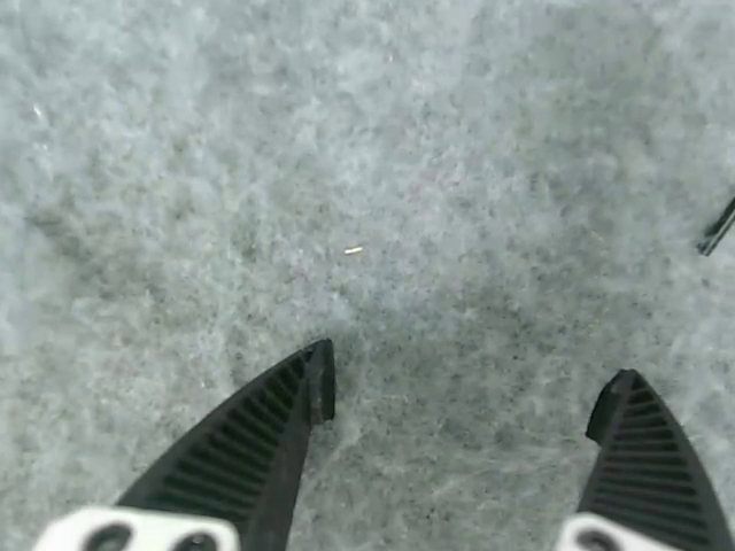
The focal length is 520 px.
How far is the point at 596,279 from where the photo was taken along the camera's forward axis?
5.25 inches

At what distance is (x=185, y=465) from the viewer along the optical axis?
8.2cm

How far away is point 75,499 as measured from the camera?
4.53 inches

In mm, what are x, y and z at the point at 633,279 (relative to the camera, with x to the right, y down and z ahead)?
(66, 1, 135)

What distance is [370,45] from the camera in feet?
0.389

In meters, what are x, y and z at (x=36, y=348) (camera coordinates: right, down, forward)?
(-0.074, 0.016, 0.112)

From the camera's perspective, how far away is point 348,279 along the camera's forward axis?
0.122 m

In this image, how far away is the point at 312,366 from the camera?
11.0cm

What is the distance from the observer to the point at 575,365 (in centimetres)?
13.4

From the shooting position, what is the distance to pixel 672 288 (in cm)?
13.7

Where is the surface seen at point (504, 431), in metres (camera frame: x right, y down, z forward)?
(0.032, 0.039, 0.132)

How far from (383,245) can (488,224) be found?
27 millimetres

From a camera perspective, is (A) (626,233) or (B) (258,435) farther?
(A) (626,233)

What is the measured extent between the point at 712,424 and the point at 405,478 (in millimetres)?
87

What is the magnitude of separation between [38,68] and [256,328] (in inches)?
2.80

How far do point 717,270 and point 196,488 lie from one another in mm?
137

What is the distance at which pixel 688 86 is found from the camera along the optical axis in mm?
133

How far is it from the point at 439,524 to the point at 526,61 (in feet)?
0.381

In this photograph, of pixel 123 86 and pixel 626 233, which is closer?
pixel 123 86

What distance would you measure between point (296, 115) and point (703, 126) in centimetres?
10.4

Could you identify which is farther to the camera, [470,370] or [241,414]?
[470,370]
